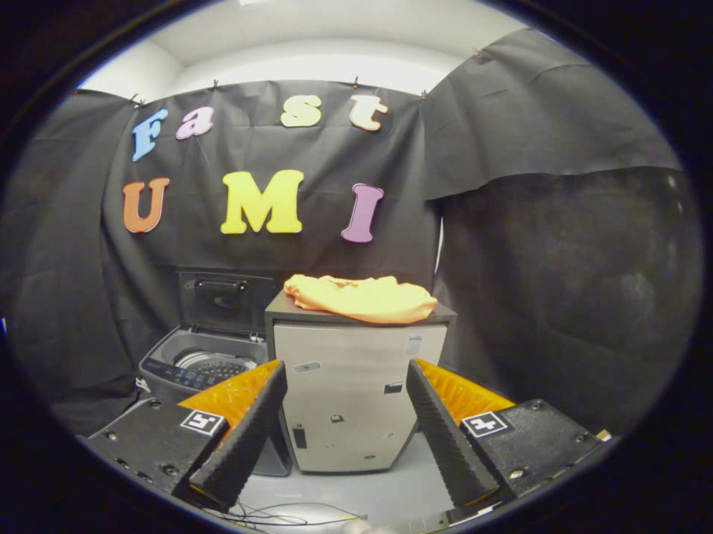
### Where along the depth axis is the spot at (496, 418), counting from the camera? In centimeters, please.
Approx. 6.2 centimeters.

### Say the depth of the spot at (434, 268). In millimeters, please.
Approx. 1036 millimeters.

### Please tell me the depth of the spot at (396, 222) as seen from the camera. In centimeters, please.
Approx. 102.7 centimeters.

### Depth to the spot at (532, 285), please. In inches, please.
Approx. 21.1 inches.

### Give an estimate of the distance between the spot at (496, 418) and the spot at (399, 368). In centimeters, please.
Approx. 44.0 centimeters.

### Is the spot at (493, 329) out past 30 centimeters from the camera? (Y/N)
Y.

